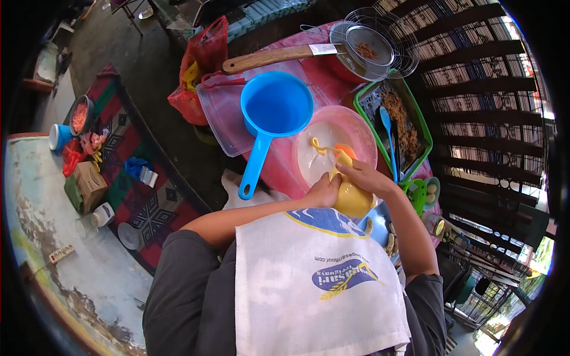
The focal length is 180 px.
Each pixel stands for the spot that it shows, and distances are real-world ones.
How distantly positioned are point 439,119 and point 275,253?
149.6cm

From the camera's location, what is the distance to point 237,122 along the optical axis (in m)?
0.43

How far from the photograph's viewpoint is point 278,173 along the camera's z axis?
0.46m

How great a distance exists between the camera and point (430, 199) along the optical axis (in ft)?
1.94

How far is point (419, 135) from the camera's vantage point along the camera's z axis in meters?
0.56

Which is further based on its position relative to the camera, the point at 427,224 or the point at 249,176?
the point at 427,224

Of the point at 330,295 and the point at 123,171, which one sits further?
the point at 123,171

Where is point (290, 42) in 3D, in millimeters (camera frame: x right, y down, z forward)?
(20, -403, 424)

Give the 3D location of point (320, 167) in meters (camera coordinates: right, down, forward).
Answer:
(0.102, -0.035, 0.492)

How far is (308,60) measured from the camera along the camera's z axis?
1.481 feet

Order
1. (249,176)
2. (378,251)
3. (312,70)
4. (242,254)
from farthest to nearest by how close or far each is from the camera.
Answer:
1. (312,70)
2. (249,176)
3. (378,251)
4. (242,254)

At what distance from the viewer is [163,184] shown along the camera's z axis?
3.471 ft

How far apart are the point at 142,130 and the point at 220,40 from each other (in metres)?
0.95

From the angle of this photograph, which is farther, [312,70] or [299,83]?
[312,70]

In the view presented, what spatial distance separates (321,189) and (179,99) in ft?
1.34

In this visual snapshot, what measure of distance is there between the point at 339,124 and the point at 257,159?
11.30 inches

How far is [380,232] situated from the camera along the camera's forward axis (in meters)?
0.57

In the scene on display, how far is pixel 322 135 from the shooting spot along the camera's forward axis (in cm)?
47.9

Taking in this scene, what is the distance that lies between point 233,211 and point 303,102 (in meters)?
0.26

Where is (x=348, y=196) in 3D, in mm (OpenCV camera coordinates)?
(124, 31, 330)

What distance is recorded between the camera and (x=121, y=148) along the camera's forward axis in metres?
0.89

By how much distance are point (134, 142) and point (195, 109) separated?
3.038 ft

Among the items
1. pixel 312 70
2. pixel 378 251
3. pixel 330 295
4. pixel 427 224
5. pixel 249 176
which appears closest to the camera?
pixel 330 295
